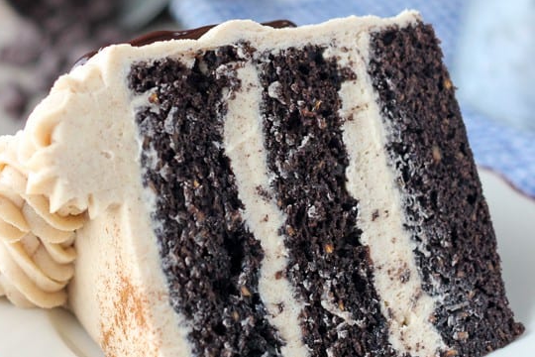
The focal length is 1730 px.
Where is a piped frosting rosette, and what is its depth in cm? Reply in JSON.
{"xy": [22, 219], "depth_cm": 40.0}
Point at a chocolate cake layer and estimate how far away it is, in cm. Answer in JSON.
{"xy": [206, 231], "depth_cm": 38.4}
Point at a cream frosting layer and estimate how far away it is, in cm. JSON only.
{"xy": [266, 232], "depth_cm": 39.1}
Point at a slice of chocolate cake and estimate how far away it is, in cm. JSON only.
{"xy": [253, 214], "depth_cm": 39.0}
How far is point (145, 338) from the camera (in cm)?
38.1
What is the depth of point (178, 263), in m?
0.38
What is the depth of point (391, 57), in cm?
40.2
